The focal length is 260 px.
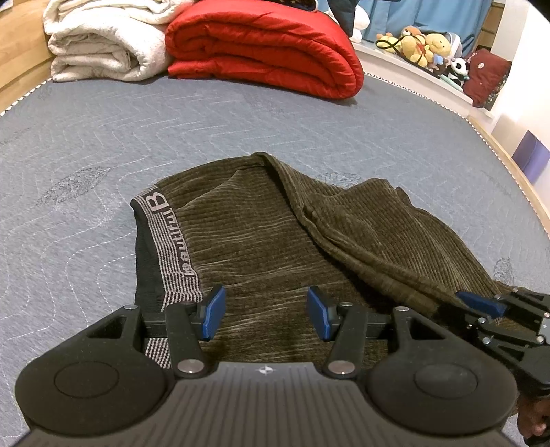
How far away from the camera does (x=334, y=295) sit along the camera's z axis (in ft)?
0.85

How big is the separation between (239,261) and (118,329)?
195 mm

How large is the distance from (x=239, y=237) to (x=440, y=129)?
93.1cm

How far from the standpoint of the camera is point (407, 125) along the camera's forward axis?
68.5 centimetres

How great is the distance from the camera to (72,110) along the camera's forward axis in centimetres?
47.8

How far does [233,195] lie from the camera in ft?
1.07

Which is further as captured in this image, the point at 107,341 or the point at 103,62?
the point at 103,62

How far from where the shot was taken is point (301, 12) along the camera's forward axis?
1.698ft

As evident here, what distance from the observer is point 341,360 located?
0.06 m

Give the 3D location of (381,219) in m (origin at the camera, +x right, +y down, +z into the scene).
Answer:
(0.152, -0.014, 0.318)

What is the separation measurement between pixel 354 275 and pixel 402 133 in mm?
562

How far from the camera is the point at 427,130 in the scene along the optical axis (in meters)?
0.71

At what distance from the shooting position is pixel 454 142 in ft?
2.36

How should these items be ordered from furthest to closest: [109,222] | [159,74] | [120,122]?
[159,74] > [120,122] > [109,222]

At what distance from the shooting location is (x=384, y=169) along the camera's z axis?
0.47 m

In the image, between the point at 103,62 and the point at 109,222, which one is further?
the point at 103,62

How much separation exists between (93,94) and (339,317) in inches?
32.82

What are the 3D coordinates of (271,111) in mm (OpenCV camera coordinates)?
(6, -275, 552)

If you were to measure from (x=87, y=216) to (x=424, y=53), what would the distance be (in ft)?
5.26

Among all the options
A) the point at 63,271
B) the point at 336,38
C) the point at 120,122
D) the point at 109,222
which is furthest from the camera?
the point at 336,38

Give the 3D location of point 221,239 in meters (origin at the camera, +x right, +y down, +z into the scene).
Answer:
(-0.053, 0.011, 0.285)

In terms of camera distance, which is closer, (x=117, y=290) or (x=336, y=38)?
(x=117, y=290)

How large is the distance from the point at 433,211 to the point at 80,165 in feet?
2.15
